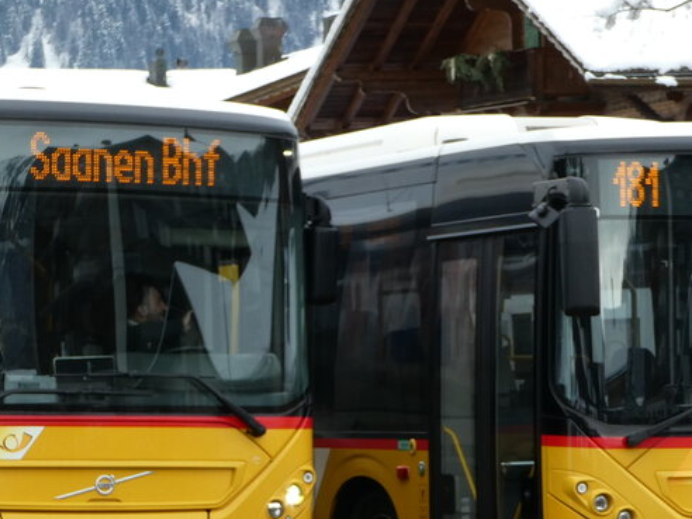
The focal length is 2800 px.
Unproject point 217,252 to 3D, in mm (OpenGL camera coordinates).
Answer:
(-636, 35, -13842)

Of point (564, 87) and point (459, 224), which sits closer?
point (459, 224)

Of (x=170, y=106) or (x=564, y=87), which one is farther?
(x=564, y=87)

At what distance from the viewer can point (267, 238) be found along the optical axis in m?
14.0

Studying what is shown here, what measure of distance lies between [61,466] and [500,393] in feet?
9.65

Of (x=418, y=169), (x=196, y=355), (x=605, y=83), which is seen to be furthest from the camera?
(x=605, y=83)

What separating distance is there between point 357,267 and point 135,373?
3784 millimetres

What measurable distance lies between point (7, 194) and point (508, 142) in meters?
3.19

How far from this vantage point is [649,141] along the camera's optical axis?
15.0m

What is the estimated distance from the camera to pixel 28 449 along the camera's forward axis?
520 inches

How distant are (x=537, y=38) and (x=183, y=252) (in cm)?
2676

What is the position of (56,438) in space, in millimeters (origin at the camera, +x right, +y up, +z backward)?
(-1373, -849, -13262)

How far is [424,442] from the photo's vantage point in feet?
52.8

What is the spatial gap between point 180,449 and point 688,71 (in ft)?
76.0

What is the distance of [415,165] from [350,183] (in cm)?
94

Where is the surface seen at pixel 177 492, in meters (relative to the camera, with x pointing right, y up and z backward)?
(-0.82, -1.13, -13.58)

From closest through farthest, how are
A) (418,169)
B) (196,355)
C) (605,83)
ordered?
(196,355), (418,169), (605,83)

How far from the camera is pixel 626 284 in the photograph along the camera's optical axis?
14.8 meters

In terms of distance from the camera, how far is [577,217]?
1414cm

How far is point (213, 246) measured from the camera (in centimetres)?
1384

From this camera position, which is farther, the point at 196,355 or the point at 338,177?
the point at 338,177

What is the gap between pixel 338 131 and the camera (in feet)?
149

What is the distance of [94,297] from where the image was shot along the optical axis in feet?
44.2
